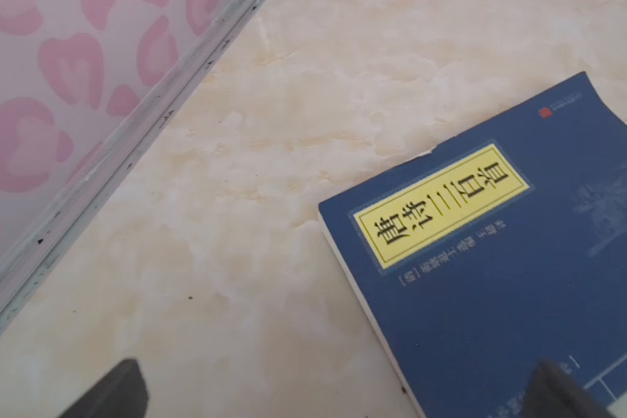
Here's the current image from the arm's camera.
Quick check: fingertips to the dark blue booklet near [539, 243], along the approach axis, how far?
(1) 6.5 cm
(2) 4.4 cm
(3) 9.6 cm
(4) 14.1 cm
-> (3)
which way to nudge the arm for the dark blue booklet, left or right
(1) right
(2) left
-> (1)
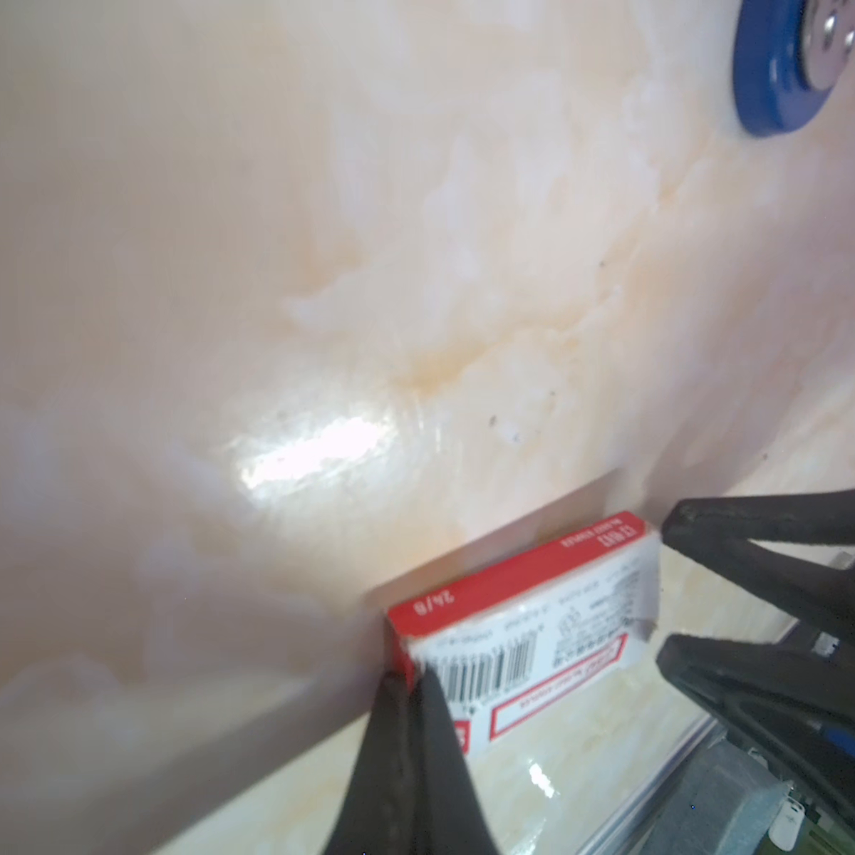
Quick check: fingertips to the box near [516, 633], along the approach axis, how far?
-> 0.8 cm.
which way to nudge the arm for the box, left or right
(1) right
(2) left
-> (1)
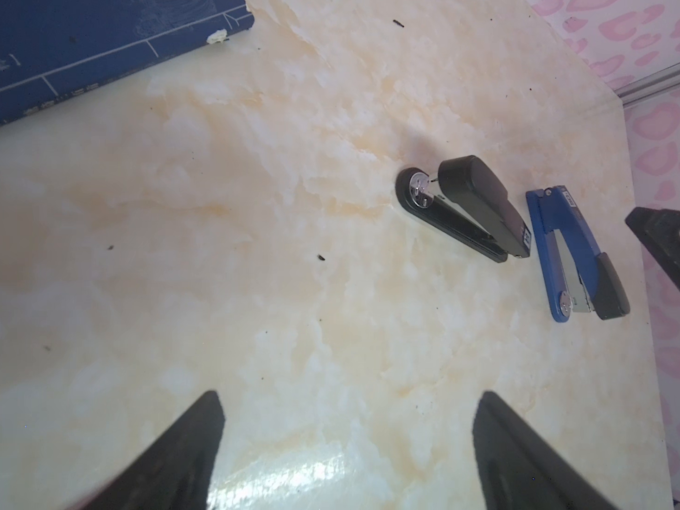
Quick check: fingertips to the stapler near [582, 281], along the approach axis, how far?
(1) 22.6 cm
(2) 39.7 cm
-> (1)
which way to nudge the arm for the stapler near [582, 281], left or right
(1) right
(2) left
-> (1)
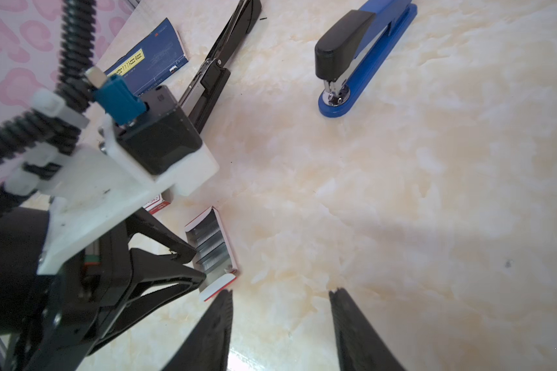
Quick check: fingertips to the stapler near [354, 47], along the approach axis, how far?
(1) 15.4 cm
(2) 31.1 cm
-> (1)
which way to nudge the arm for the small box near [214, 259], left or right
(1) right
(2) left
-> (2)
